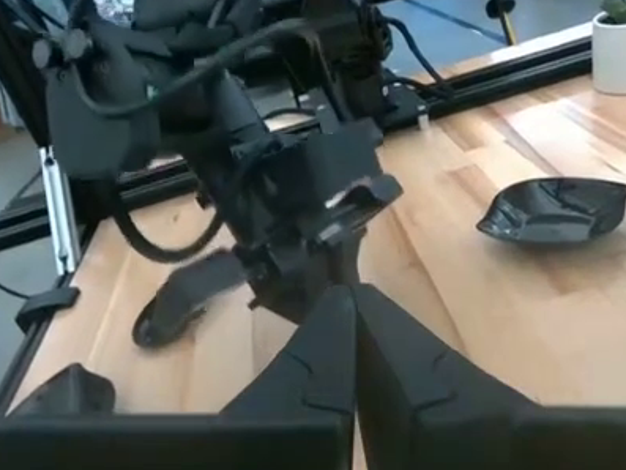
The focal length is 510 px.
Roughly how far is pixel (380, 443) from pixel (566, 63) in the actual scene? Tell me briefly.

It comes to 64.4 centimetres.

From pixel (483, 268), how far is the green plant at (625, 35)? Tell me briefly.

About 32.0 centimetres, straight-line.

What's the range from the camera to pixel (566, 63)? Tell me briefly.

The camera is 60.4 centimetres from pixel (566, 63).

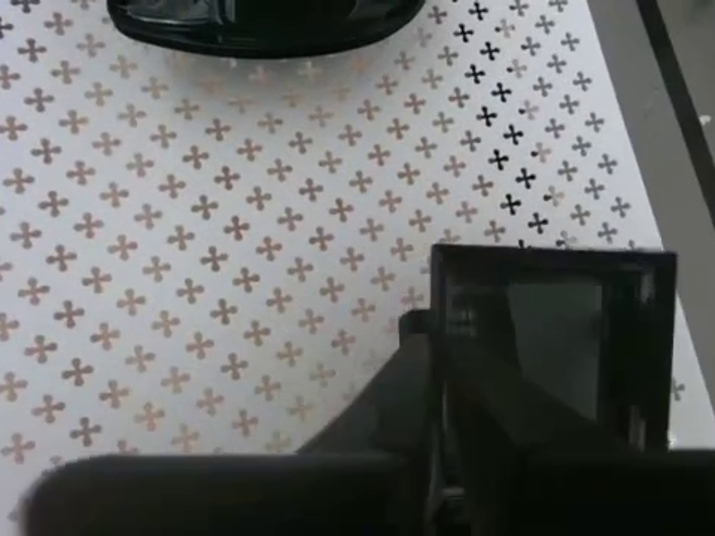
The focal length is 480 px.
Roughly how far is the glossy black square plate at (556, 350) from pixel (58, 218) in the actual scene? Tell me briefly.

It comes to 13.8 centimetres.

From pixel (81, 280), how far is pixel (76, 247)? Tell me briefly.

About 0.9 centimetres, straight-line.

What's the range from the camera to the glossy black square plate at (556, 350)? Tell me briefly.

The camera is 11.1 centimetres from the glossy black square plate at (556, 350).

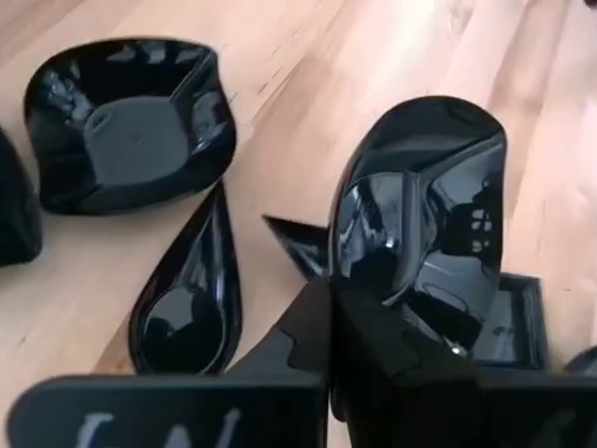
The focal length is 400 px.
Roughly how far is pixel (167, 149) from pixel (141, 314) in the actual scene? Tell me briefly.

It comes to 8.1 centimetres.

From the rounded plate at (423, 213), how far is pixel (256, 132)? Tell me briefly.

About 12.9 centimetres, straight-line.

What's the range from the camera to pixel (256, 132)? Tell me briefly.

The camera is 23.6 centimetres from pixel (256, 132).

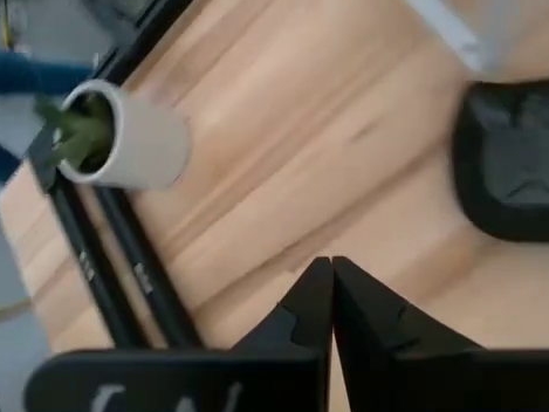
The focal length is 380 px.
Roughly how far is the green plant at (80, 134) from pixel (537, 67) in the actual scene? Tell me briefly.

It comes to 30.3 centimetres.

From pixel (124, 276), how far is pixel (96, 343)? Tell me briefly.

About 7.3 centimetres, straight-line.

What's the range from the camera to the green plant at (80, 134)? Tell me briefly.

The camera is 27.8 centimetres from the green plant at (80, 134).

